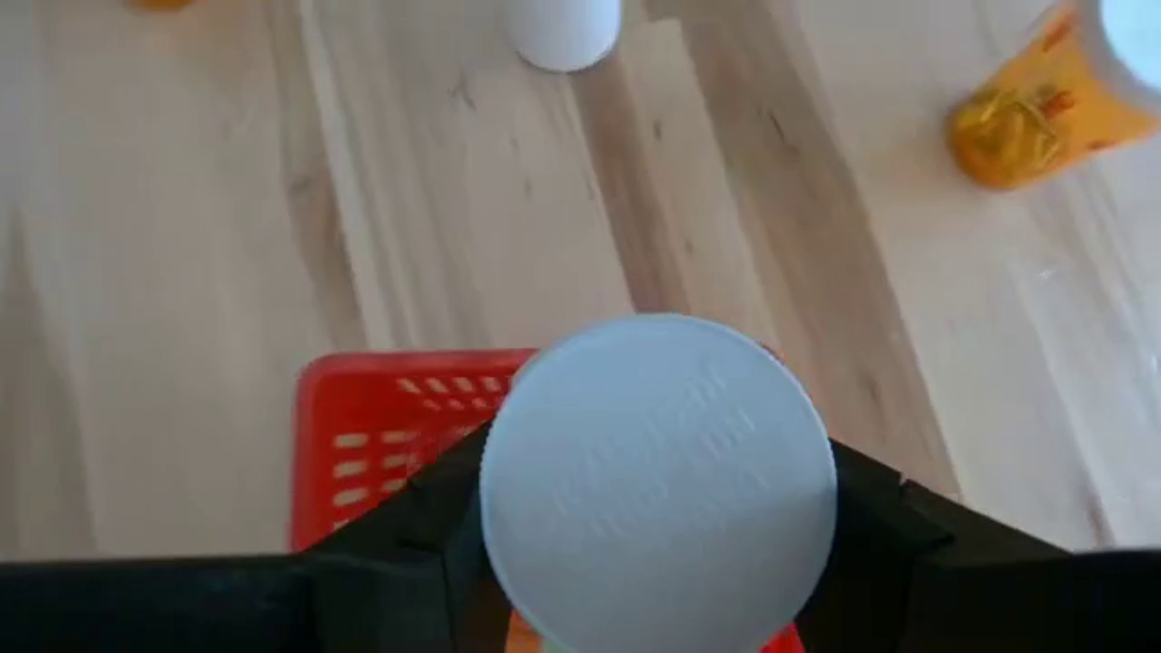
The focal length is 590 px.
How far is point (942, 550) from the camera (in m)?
0.058
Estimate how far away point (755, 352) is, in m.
0.075
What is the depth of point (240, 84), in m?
0.204
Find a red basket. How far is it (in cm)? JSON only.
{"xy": [389, 405], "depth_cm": 15.9}
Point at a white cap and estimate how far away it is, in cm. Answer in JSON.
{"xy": [659, 468], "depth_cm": 7.2}
